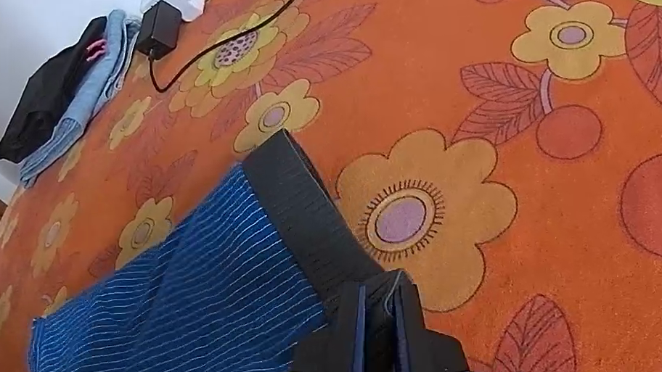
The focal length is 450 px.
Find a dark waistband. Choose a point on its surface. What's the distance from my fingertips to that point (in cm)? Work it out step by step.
Where the fingertips would meet: at (375, 307), depth ≈ 12.9 cm
Dark waistband: at (308, 220), depth ≈ 19.1 cm
Ahead = object depth - fingertip depth = 19.1 - 12.9 = 6.2 cm
Right of the fingertips ≈ -2.8 cm
Down from the fingertips ≈ -2.1 cm
Straight-line distance = sqrt(ahead^2 + right^2 + down^2) = sqrt(6.2^2 + (-2.8)^2 + (-2.1)^2) = 7.1 cm
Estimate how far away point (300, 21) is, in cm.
37.8
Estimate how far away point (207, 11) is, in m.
0.531
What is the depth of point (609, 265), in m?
0.153
